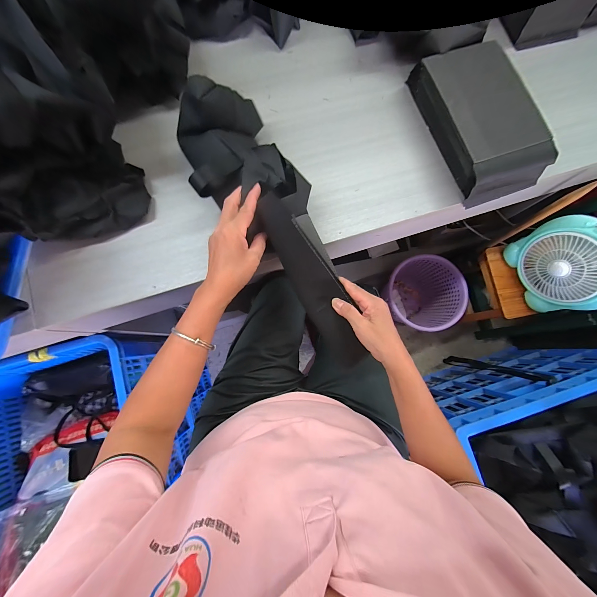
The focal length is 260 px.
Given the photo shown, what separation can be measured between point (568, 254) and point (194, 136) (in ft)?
2.900

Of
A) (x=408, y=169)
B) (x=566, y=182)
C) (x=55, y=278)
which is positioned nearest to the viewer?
(x=55, y=278)

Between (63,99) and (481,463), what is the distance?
983mm

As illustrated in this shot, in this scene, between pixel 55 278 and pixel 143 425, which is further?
pixel 55 278

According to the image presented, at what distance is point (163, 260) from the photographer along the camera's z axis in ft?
1.484

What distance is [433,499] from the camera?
0.253 m

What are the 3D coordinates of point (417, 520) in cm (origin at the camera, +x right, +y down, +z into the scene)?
(10.2, 19.1, 22.3)

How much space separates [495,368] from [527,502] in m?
0.450

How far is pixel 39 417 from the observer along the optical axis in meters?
0.722

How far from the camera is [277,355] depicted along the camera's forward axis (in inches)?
19.57

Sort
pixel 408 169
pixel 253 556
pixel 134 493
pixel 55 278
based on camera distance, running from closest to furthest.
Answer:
pixel 253 556 → pixel 134 493 → pixel 55 278 → pixel 408 169

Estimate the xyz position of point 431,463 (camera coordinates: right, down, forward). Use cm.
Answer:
(18.4, 22.8, 36.0)

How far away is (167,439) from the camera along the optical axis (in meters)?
0.336

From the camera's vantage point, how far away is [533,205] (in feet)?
2.598

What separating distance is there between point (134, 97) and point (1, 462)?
881 mm

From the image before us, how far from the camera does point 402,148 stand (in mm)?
515

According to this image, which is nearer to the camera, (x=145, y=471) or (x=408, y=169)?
(x=145, y=471)

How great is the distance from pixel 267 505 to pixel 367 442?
0.185m

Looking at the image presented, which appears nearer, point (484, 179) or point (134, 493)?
point (134, 493)

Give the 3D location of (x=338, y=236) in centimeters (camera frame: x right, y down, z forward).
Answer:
(7.3, -11.4, 47.8)

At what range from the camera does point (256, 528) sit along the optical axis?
0.216m

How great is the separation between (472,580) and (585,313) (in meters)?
0.933

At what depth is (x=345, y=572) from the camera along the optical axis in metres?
0.175
